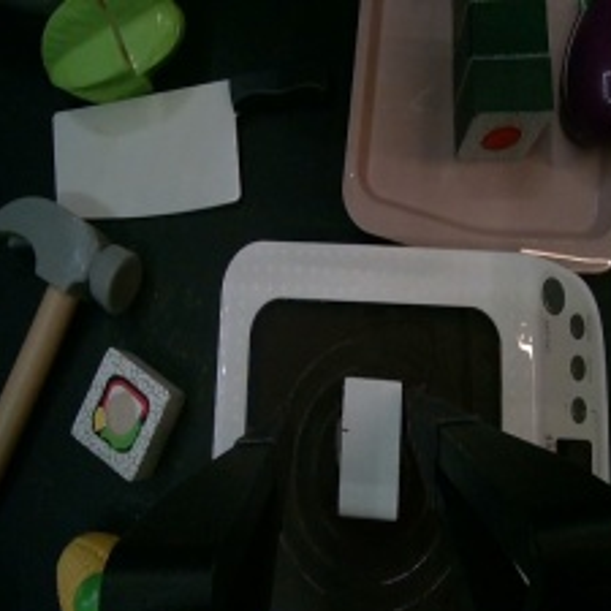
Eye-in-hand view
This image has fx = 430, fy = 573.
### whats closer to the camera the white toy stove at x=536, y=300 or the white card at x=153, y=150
The white toy stove

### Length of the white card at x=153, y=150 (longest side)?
Approx. 10.3 cm

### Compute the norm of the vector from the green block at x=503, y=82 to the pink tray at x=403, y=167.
Approx. 5.6 cm

